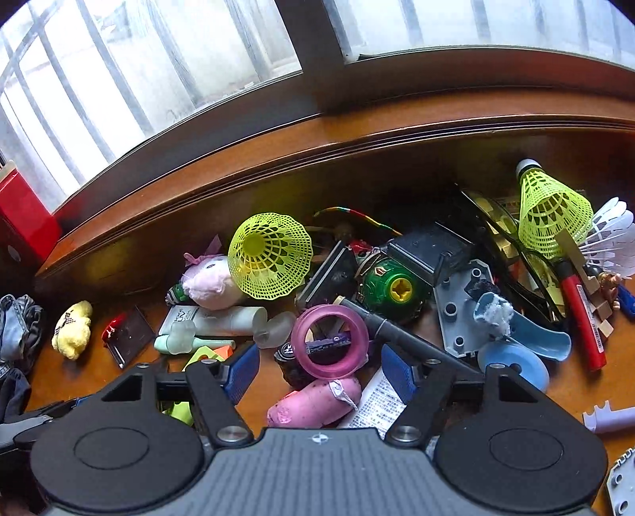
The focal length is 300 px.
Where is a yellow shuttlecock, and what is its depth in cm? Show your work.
Position in the image: (270, 255)
Opposite edges: (259, 298), (280, 214)
Size in pixels = √((280 − 259)² + (298 − 214)²) = 87 px
True size ≈ 6.3 cm
Depth = focal length × true size ÷ size in pixels = 300 × 6.3 ÷ 87 = 21.7 cm
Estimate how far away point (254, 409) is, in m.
0.195
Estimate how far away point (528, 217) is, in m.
0.165
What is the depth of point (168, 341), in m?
0.235
